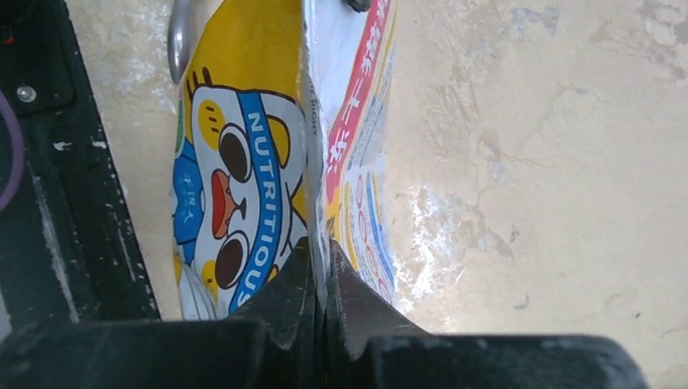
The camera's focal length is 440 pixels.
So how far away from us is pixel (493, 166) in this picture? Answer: 44.7 cm.
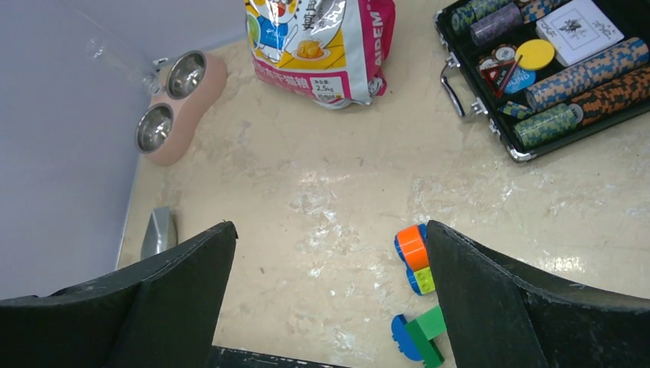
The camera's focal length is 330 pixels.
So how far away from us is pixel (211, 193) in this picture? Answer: 73.2 cm.
